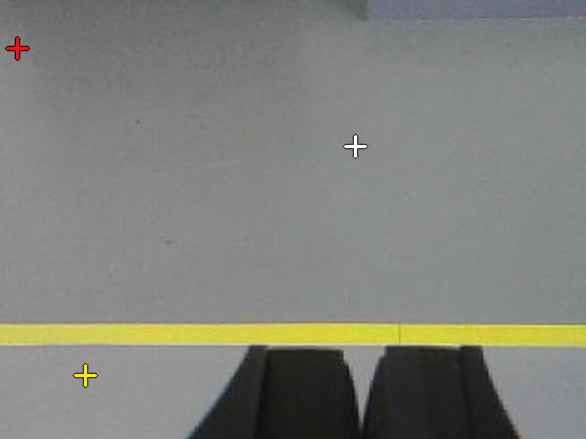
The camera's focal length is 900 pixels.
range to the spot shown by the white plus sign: 2.03 m.
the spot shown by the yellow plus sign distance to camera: 1.46 m.
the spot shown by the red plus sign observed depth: 2.68 m.
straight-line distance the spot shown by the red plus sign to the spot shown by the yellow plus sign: 1.51 m.
